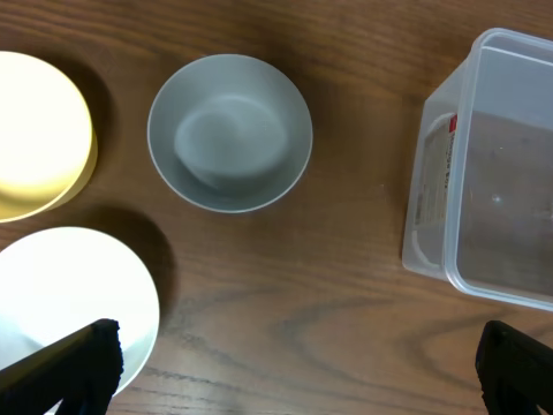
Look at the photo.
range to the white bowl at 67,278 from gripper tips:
25.8 centimeters
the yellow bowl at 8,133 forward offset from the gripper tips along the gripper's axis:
21.8 centimeters
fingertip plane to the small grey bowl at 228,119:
25.0 centimeters
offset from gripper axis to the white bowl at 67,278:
17.4 centimeters left, then 10.2 centimeters down
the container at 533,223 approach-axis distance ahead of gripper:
24.0 centimeters
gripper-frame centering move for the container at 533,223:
22.8 centimeters right, then 9.5 centimeters down
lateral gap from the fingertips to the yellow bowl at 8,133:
22.5 centimeters left
